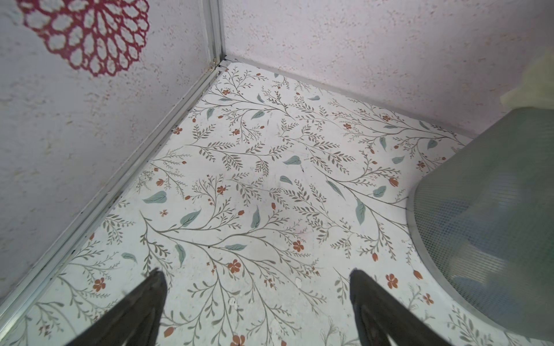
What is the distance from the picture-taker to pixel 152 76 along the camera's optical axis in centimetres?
36.5

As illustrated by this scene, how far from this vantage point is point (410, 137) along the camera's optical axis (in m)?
0.384

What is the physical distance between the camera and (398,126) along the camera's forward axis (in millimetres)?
399

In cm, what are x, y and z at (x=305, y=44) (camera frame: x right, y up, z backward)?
(10.1, 26.6, -43.3)

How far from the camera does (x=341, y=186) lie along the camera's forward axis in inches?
12.64

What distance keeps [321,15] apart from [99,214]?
511 millimetres

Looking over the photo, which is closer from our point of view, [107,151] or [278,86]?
[107,151]

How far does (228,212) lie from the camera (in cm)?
28.8

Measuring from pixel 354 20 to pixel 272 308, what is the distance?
0.476 m

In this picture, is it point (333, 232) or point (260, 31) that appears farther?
point (260, 31)

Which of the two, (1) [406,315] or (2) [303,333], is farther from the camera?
(2) [303,333]

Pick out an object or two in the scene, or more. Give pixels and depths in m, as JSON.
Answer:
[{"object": "bin wall", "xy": [485, 210], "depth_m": 0.199}]

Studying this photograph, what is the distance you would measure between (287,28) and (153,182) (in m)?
0.401

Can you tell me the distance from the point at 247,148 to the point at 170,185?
13.8 cm

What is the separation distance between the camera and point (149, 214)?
27.9 cm

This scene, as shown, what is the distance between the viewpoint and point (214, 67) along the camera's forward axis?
500mm

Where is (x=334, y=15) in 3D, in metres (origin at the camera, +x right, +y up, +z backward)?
(0.143, 0.284, -0.376)

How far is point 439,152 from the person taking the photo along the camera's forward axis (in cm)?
37.0
